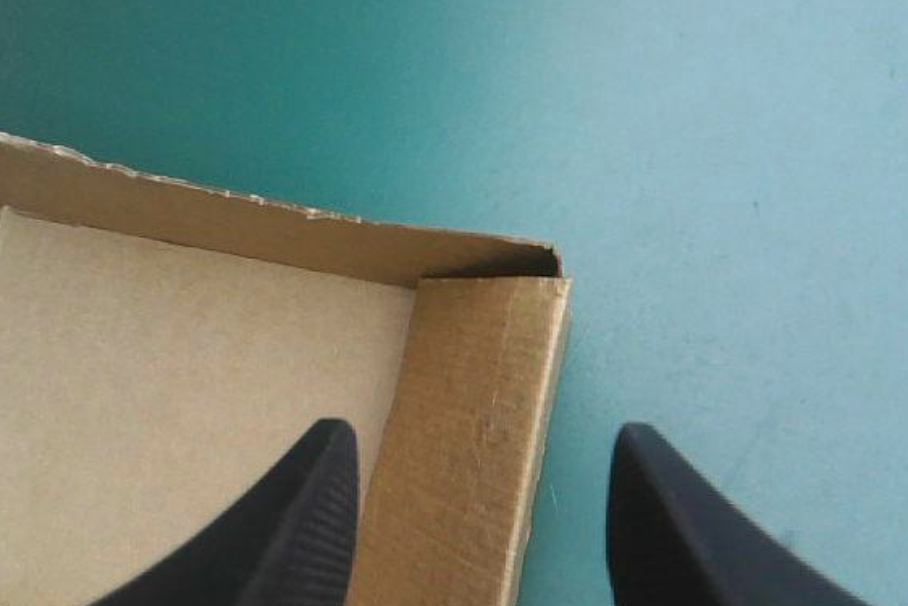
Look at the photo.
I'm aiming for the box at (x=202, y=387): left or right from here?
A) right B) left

B

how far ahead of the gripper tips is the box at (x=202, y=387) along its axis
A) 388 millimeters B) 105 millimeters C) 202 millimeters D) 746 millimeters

C

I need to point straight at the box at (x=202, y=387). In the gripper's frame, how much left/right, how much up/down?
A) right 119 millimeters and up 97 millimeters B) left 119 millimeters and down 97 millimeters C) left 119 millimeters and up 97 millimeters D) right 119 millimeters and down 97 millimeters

B

